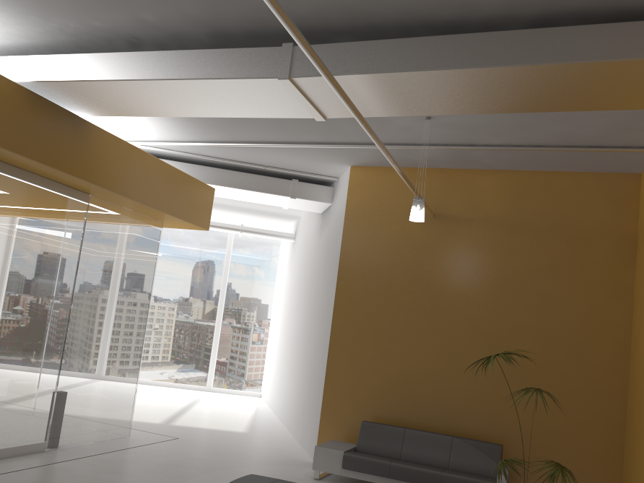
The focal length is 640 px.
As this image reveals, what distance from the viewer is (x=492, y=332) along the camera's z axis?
8861 millimetres

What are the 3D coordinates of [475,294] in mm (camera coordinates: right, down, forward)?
(2149, 750, 9022)

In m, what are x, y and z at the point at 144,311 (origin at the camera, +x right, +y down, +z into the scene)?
(-2.69, 1.06, 9.61)

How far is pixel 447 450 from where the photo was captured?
8.36 meters

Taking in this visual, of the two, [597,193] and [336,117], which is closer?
[336,117]

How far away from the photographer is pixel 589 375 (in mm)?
8371

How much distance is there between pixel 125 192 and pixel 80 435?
3304mm

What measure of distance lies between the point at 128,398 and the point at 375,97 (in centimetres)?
607

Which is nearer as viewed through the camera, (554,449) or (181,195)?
(554,449)

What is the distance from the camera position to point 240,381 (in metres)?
17.1

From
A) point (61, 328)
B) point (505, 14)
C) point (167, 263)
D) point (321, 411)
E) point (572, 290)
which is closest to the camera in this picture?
point (505, 14)

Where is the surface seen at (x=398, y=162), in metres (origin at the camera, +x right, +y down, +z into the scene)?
(1.13, -1.16, 9.46)

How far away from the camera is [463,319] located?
901 centimetres

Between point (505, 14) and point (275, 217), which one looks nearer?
point (505, 14)

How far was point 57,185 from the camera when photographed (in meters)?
7.75

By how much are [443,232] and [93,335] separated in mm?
5098

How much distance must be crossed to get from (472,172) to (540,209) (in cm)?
108

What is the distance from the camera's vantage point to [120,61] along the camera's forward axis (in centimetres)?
622

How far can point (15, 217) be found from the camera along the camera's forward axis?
7.18 meters

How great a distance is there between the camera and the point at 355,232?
32.0 feet

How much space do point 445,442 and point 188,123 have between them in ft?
18.1

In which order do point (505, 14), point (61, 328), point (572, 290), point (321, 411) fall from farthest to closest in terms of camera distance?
point (321, 411)
point (572, 290)
point (61, 328)
point (505, 14)

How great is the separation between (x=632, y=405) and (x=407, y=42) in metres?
5.30
